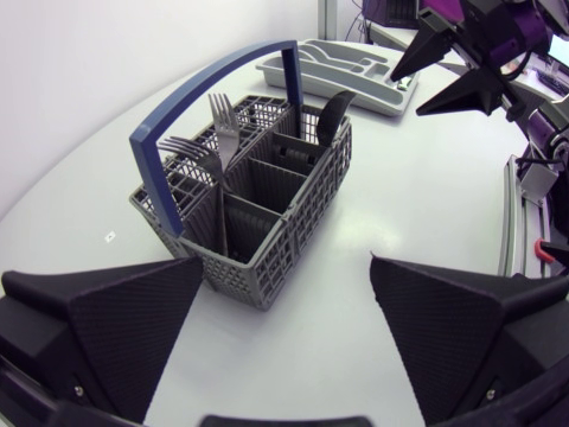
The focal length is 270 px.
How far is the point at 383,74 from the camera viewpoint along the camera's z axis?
1.967 feet

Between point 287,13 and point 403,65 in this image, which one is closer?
point 403,65

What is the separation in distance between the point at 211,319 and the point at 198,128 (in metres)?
0.39

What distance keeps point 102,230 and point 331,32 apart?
1.01 metres

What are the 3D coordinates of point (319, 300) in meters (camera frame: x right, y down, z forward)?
(0.038, 0.097, 0.285)

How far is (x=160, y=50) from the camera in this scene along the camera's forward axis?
0.61m

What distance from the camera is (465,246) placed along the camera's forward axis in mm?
308

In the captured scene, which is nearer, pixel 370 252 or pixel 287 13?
pixel 370 252

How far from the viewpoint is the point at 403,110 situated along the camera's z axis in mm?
472

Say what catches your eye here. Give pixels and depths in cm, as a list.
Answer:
- dark spoon [332, 108]: 25.7 cm
- basket [262, 196]: 29.6 cm
- organizer [350, 71]: 54.2 cm

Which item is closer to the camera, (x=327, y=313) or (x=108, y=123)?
(x=327, y=313)

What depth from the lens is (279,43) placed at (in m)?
0.22

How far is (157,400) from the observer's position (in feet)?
0.70

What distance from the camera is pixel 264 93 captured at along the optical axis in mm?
591

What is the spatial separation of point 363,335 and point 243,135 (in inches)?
10.02

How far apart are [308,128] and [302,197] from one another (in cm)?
15.4

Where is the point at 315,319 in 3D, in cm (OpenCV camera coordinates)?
(3.3, 11.4, 27.2)

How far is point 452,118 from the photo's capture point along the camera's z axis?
504 millimetres
